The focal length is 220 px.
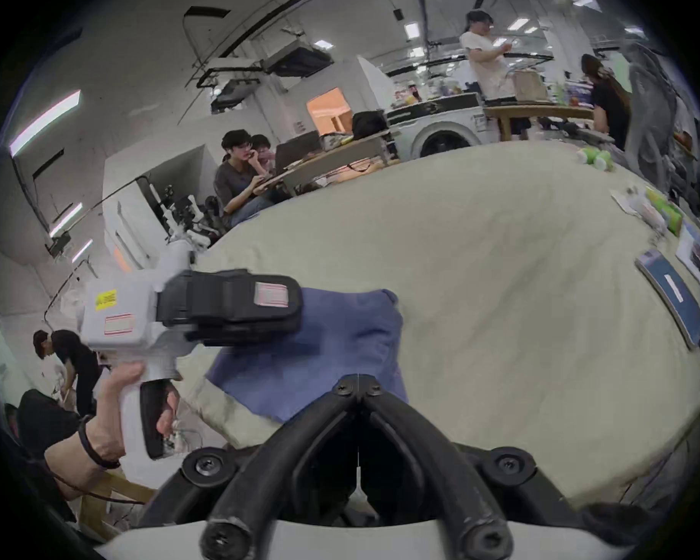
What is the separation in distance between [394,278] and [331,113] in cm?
679.9

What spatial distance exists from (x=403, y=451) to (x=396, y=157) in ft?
4.92

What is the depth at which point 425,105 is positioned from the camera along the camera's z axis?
94.5 cm

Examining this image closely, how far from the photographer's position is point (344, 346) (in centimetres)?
21.4

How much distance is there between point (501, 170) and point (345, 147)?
92.0cm

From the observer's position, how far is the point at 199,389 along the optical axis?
262 millimetres

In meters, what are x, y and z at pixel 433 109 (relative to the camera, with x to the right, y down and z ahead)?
(0.474, -0.992, 0.942)

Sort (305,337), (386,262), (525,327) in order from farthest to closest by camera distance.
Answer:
1. (386,262)
2. (305,337)
3. (525,327)

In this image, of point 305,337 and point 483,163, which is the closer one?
point 305,337

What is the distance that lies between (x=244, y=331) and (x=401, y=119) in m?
1.40

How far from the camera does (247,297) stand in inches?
6.26

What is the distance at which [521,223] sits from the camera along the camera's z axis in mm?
260

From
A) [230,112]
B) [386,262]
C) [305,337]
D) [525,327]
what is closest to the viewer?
[525,327]

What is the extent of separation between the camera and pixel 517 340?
0.15 m

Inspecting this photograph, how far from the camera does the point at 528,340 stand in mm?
145

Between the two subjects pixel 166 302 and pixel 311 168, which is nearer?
pixel 166 302

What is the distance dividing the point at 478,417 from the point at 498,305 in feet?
0.37

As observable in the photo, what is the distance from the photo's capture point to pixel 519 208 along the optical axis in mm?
287

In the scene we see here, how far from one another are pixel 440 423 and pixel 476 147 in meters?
1.09

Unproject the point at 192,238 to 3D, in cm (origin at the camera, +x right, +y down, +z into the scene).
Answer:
(-236.2, -62.3, 266.4)

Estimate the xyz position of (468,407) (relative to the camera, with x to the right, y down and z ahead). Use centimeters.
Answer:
(9.0, 9.9, 13.2)

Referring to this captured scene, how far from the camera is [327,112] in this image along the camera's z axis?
16.564 ft
